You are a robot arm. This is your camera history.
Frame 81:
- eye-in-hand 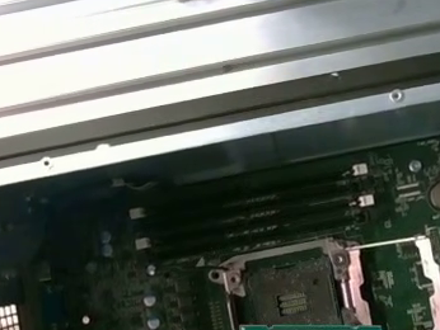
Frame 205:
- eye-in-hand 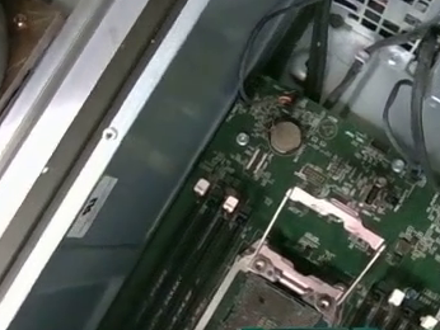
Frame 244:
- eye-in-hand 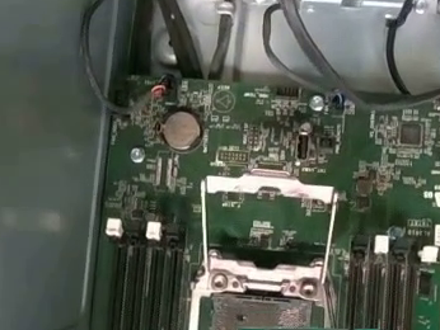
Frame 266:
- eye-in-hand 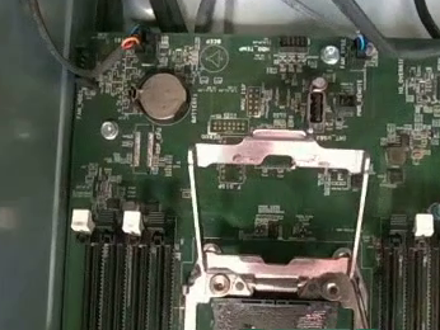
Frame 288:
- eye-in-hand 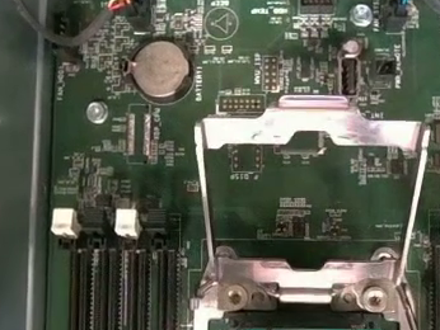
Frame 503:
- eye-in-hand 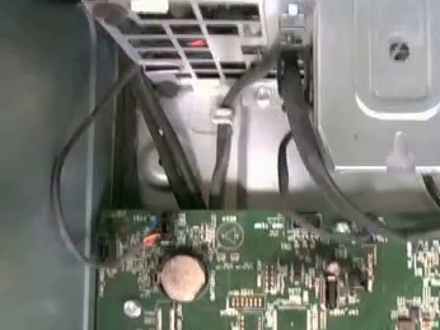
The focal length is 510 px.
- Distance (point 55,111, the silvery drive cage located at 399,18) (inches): 5.1
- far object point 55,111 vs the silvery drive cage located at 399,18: point 55,111
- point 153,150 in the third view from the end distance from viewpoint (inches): 8.8
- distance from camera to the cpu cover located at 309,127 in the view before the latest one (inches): 5.1
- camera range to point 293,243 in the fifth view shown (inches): 6.8
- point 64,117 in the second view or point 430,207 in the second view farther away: point 64,117 in the second view
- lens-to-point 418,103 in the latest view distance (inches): 5.7
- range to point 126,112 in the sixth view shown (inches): 10.0
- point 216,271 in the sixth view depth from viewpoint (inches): 8.9
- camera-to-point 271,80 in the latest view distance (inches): 9.4
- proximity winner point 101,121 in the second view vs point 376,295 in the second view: point 101,121 in the second view
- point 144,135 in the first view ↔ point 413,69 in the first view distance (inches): 4.2
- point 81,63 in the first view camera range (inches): 15.8
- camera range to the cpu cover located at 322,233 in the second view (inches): 12.3
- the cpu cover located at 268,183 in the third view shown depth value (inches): 8.8
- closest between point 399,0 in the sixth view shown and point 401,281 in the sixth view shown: point 399,0 in the sixth view shown
